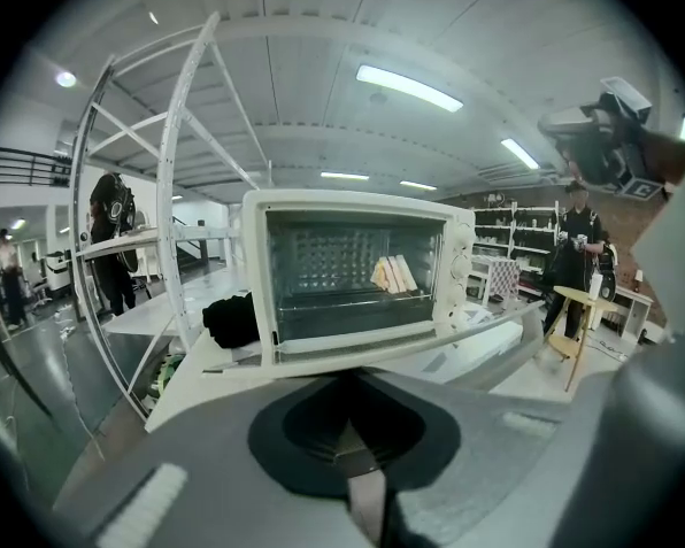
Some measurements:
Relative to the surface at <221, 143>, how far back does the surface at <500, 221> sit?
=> about 198 centimetres
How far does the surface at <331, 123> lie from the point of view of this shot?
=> about 240 centimetres
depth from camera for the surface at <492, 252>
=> about 338 centimetres
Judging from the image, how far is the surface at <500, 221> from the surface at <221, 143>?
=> about 515 centimetres
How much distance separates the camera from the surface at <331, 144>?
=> about 303 centimetres
